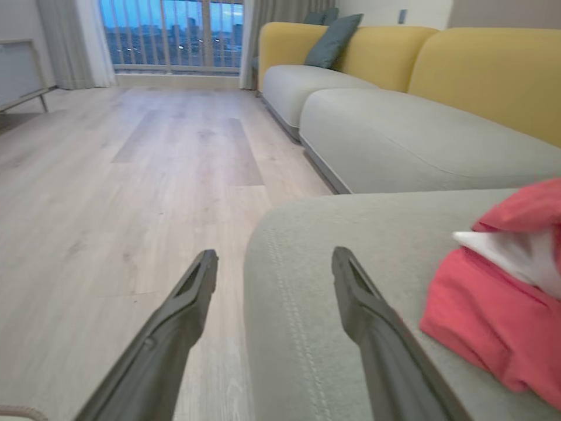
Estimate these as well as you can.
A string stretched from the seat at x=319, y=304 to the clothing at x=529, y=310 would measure 171 millimetres.
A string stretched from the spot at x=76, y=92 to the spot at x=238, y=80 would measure 1830 millimetres.
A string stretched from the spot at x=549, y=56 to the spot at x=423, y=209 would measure 1016 millimetres.
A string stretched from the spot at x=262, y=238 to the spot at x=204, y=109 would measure 2423 millimetres.
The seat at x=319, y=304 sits 306 millimetres from the camera.
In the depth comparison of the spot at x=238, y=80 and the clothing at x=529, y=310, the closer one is the clothing at x=529, y=310.
